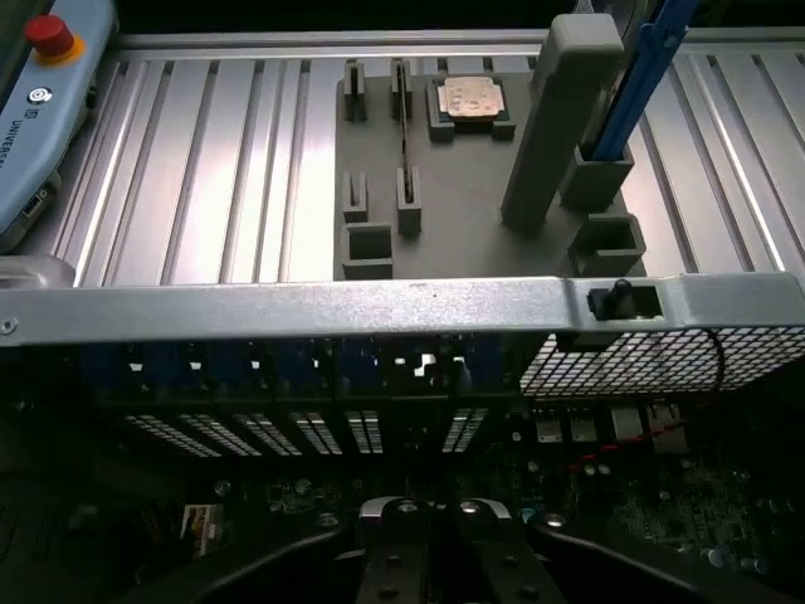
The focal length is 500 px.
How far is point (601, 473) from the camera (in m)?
0.25
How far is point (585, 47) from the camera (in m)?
0.23
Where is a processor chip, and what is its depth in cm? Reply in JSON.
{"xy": [468, 97], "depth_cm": 39.1}
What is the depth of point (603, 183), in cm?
34.3
